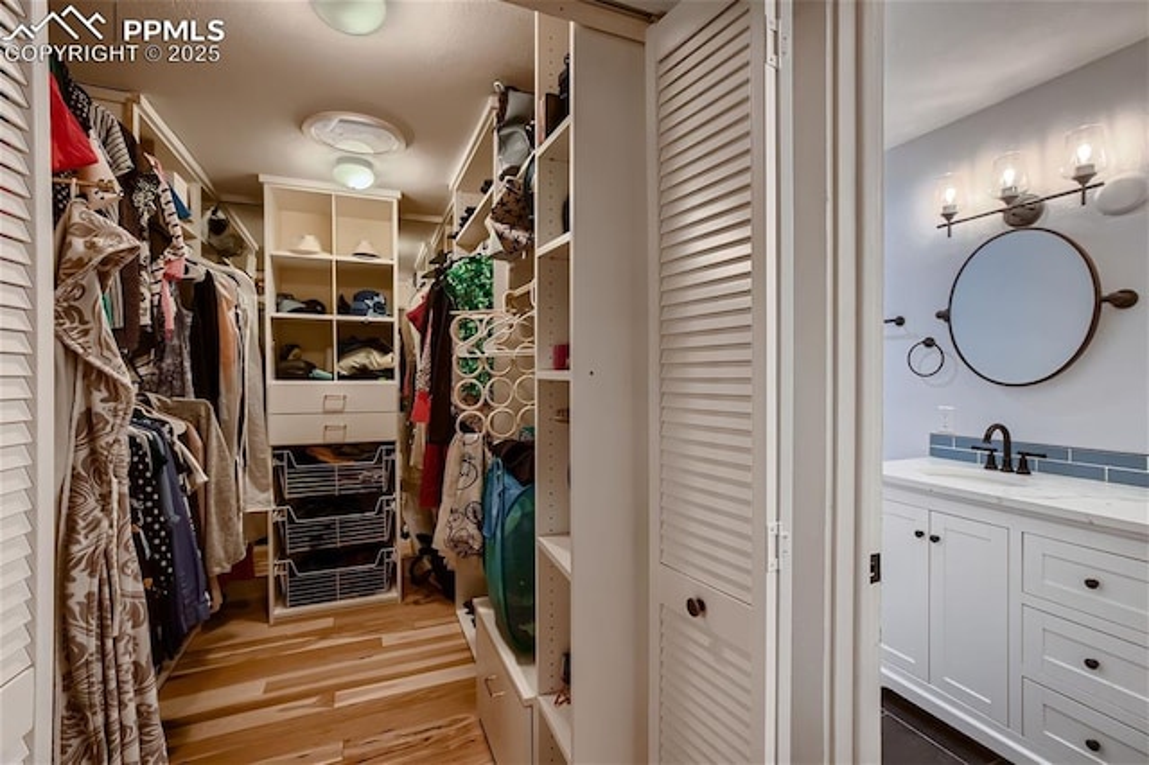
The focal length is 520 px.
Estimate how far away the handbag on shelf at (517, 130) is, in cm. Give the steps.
Edges: (514, 87), (514, 172)
Physical size ≈ 29.9 cm
Apparent size = 172 - 87 = 85 px
Distance = focal length × physical size / apparent size = 520 × 29.9 / 85 = 182.9 cm
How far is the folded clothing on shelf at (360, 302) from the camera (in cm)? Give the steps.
Edges: (337, 303), (388, 303)
Physical size ≈ 29.7 cm
Apparent size = 388 - 337 = 51 px
Distance = focal length × physical size / apparent size = 520 × 29.7 / 51 = 302.8 cm
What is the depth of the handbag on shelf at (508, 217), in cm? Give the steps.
Edges: (509, 176), (512, 258)
Physical size ≈ 26.4 cm
Apparent size = √((512 - 509)² + (258 - 176)²) = 82 px
Distance = focal length × physical size / apparent size = 520 × 26.4 / 82 = 167.4 cm
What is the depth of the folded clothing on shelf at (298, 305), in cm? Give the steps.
Edges: (275, 302), (325, 304)
Physical size ≈ 28.0 cm
Apparent size = √((325 - 275)² + (304 - 302)²) = 50 px
Distance = focal length × physical size / apparent size = 520 × 28.0 / 50 = 291.2 cm
